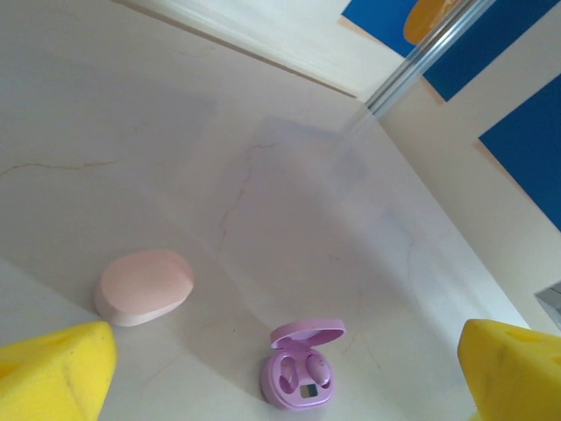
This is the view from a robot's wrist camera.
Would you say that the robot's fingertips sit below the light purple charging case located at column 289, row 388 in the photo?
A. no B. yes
A

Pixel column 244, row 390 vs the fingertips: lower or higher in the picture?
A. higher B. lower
B

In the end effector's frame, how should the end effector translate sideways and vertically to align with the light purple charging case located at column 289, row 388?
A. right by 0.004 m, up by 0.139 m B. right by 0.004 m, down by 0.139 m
B

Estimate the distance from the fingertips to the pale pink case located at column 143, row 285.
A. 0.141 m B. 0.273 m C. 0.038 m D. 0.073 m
A

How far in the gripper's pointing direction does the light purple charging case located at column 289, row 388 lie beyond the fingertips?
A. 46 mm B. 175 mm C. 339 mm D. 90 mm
D

